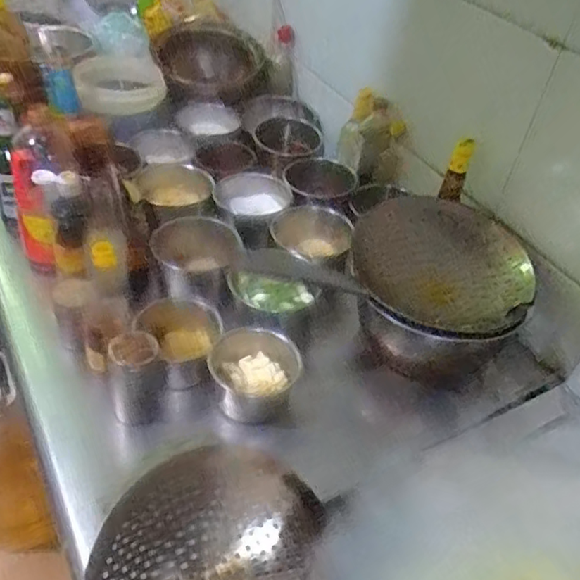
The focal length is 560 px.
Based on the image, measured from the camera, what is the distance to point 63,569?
132.4 cm

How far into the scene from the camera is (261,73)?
149.8 cm

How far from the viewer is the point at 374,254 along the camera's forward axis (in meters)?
0.931

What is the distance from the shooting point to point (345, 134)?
125.2 cm

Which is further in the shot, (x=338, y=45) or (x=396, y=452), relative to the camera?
(x=338, y=45)

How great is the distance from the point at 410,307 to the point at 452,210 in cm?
22.8

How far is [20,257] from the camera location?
1057mm

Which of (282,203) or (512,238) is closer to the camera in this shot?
(512,238)

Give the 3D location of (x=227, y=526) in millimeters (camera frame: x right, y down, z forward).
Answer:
(-73, 275, 654)

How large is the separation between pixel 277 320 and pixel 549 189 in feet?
1.623

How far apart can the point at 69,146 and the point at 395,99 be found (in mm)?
631

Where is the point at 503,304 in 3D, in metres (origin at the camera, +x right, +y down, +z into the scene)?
(0.330, 0.022, 0.867)

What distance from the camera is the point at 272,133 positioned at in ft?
4.325

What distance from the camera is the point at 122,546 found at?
58.3 centimetres

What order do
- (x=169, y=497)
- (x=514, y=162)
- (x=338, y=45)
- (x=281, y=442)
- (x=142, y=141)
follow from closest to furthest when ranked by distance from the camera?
(x=169, y=497)
(x=281, y=442)
(x=514, y=162)
(x=142, y=141)
(x=338, y=45)

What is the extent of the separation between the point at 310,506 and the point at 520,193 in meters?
0.622

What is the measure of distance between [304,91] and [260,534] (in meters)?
1.223

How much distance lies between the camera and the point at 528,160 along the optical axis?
92.3 cm

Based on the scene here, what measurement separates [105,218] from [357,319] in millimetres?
444

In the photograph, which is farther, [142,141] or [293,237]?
[142,141]

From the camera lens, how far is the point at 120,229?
0.936 meters

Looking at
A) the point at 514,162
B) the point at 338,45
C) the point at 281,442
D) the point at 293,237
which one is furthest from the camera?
the point at 338,45

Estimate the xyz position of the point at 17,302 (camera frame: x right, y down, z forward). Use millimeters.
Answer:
(-512, 23, 1058)
